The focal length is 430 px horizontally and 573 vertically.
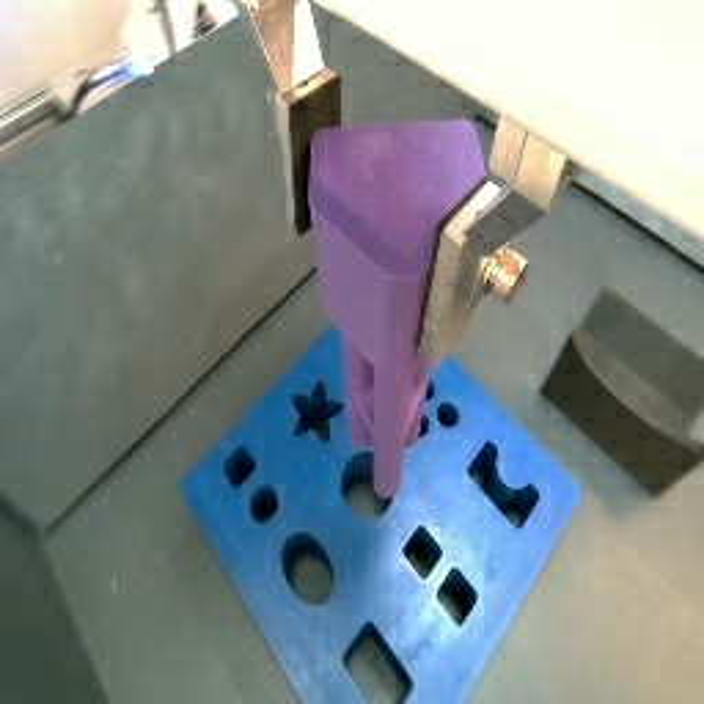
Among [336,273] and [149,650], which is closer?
[336,273]

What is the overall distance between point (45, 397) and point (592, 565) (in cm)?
47.2

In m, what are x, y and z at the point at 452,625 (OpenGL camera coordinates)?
(0.075, -0.140, -0.296)

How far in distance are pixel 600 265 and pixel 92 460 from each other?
0.557m

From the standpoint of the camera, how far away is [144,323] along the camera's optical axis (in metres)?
0.399

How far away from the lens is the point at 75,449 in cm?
38.0

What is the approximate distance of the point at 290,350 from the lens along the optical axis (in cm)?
45.5

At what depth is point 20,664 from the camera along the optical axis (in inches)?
10.84

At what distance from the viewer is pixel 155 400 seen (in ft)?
1.360

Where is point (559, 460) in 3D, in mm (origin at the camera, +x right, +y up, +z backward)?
(200, -73, -396)

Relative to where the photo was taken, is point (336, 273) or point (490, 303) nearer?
point (336, 273)

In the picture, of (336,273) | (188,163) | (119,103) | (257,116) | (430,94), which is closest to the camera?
(336,273)

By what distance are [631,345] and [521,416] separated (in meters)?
0.127

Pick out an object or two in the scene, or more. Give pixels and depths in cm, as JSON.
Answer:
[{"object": "blue block", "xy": [490, 611], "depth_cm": 29.9}]

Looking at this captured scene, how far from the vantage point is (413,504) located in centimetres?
33.2

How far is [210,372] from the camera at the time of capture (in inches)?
17.56

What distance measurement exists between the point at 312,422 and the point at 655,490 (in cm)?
30.7

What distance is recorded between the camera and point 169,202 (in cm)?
40.4
